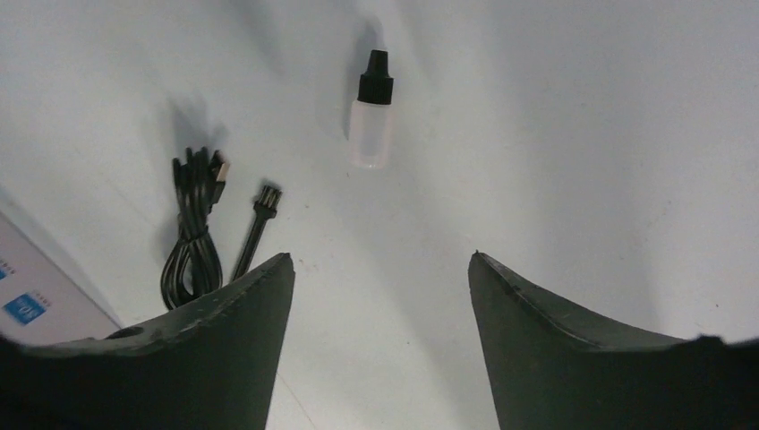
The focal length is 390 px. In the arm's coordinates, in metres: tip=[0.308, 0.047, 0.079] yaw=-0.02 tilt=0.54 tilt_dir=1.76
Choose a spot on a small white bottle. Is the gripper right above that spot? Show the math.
Small white bottle: pixel (370, 133)
Spot straight below the gripper: (396, 204)
Gap right in the picture: about -0.013 m
Gap up in the picture: about 0.040 m
Picture right, in the arm's axes = (cos(yaw), sin(yaw)) = (cos(-0.02), sin(-0.02)) = (1.000, -0.020)
Picture up, in the arm's axes = (-sin(yaw), cos(yaw)) = (0.020, 1.000)
Move = gap right * picture right + gap up * picture up = -0.013 * (1.000, -0.020) + 0.040 * (0.020, 1.000) = (-0.012, 0.040) m
Goal = tip + move = (0.308, 0.047) + (-0.012, 0.040) = (0.296, 0.087) m
Length of the move = sqrt((-0.012)^2 + 0.040^2) = 0.042 m
Lined up (within 0.02 m)? 0.042 >= 0.02, so no
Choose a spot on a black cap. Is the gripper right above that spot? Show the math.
Black cap: pixel (375, 84)
Spot straight below the gripper: (396, 204)
Gap right in the picture: about -0.009 m
Gap up in the picture: about 0.064 m
Picture right, in the arm's axes = (cos(yaw), sin(yaw)) = (cos(-0.02), sin(-0.02)) = (1.000, -0.020)
Picture up, in the arm's axes = (-sin(yaw), cos(yaw)) = (0.020, 1.000)
Move = gap right * picture right + gap up * picture up = -0.009 * (1.000, -0.020) + 0.064 * (0.020, 1.000) = (-0.008, 0.064) m
Goal = tip + move = (0.308, 0.047) + (-0.008, 0.064) = (0.300, 0.111) m
Length of the move = sqrt((-0.008)^2 + 0.064^2) = 0.064 m
Lined up (within 0.02 m)? 0.064 >= 0.02, so no
